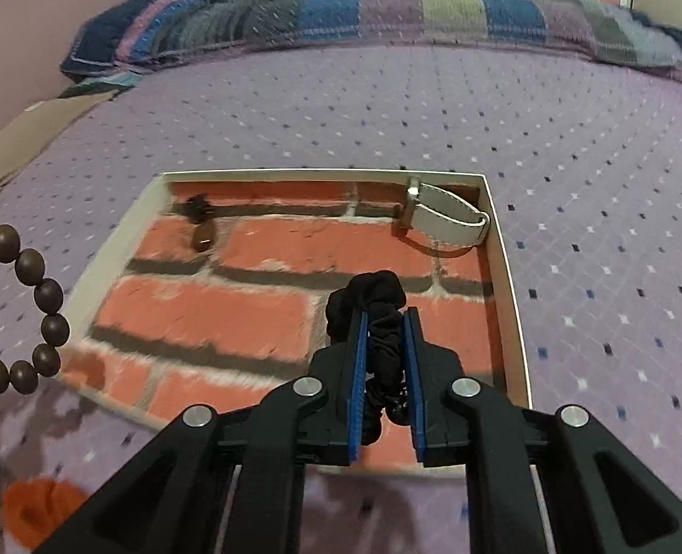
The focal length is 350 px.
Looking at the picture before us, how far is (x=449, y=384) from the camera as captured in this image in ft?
0.251

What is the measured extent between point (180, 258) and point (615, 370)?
14.11 inches

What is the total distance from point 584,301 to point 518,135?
10.22 inches

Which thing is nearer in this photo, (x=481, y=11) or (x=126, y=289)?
(x=126, y=289)

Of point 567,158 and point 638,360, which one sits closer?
point 638,360

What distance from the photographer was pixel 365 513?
160 millimetres

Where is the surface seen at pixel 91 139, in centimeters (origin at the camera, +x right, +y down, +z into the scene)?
(-51.9, -25.4, 55.2)

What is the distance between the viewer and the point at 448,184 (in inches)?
11.63

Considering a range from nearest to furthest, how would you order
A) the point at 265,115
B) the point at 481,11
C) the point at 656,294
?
the point at 656,294 < the point at 265,115 < the point at 481,11

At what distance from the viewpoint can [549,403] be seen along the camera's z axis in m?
0.183

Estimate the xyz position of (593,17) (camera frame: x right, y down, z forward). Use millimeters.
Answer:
(723, -737, 621)

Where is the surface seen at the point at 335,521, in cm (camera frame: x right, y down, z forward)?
(-0.7, 13.2, 15.8)

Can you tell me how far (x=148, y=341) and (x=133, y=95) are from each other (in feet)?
2.615

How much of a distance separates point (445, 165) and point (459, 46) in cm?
58.4

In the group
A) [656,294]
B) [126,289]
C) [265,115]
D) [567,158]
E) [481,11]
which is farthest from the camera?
[481,11]

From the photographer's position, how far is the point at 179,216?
13.41 inches

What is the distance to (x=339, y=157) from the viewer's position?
1.244ft

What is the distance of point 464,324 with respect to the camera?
0.230 m

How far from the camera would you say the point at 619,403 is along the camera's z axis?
6.65 inches

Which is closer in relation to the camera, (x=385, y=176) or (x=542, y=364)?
(x=542, y=364)

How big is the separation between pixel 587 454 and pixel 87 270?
33.7 centimetres

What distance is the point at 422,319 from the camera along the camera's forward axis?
23.7 centimetres

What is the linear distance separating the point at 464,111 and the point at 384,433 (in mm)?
433
